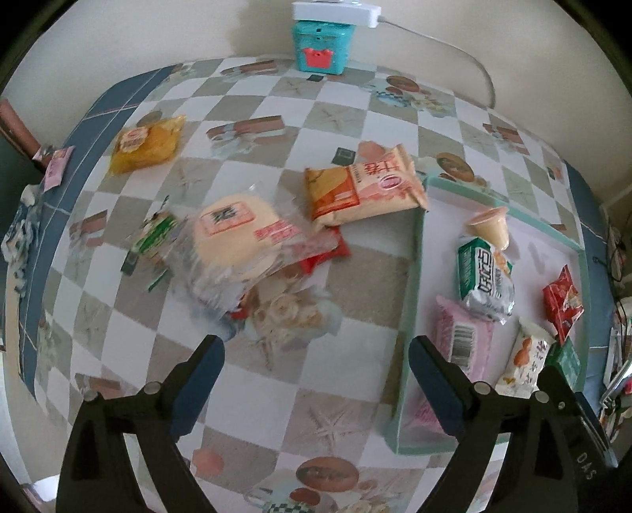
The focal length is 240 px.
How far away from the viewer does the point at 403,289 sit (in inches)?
7.58

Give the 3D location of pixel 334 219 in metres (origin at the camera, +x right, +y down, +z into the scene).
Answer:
(0.015, -0.040, 0.183)

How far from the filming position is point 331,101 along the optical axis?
9.95 inches

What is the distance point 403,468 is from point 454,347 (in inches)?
4.77

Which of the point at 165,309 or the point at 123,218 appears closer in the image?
the point at 165,309

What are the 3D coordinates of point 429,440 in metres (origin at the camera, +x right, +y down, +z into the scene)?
(0.100, 0.148, 0.156)

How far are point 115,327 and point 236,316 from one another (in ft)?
0.47

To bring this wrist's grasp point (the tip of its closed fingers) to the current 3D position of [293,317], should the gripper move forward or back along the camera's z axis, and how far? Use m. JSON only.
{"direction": "forward", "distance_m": 0.055}

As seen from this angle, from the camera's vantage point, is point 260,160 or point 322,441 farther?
point 260,160

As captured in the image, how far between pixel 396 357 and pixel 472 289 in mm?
80

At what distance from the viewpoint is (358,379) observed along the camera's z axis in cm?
17.4

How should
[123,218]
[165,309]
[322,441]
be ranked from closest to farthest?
[322,441]
[165,309]
[123,218]

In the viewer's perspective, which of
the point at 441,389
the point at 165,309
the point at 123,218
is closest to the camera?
the point at 441,389

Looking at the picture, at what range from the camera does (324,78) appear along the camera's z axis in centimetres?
27.0

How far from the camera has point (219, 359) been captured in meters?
0.10

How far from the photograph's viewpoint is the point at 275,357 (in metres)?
0.18

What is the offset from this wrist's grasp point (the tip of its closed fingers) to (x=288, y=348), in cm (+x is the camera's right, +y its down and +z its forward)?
(-2.0, 2.4, 4.9)

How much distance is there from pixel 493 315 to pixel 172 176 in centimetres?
34.1

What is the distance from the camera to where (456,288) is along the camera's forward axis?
0.626 ft

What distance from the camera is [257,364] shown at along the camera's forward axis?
17.6 cm

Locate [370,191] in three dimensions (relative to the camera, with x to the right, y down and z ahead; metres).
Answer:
(0.041, -0.059, 0.171)

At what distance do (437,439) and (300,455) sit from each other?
120mm

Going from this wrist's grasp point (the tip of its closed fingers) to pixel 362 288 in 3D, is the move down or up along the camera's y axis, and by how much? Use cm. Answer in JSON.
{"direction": "up", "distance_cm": 2.1}

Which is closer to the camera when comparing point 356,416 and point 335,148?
point 356,416

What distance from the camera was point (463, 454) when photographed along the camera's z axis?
0.135 ft

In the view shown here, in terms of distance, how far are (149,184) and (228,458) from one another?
0.960 ft

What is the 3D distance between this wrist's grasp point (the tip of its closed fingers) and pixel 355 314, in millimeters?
65
